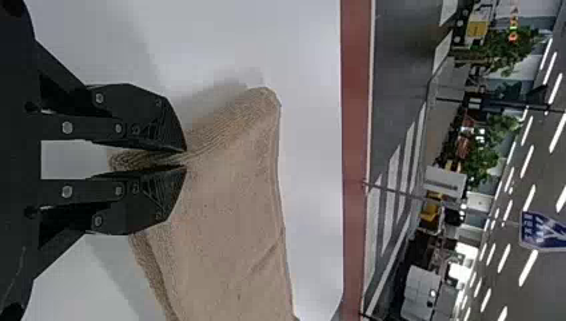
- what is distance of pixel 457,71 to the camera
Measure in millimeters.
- about 8055 millimeters
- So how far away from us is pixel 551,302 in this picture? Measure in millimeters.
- about 4640 millimeters
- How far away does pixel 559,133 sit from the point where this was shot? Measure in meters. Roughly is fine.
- about 6.42 meters
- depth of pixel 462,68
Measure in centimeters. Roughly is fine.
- about 820 centimeters
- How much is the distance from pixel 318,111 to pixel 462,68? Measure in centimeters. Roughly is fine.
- about 961 centimeters
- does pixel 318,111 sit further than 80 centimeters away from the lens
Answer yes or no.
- no
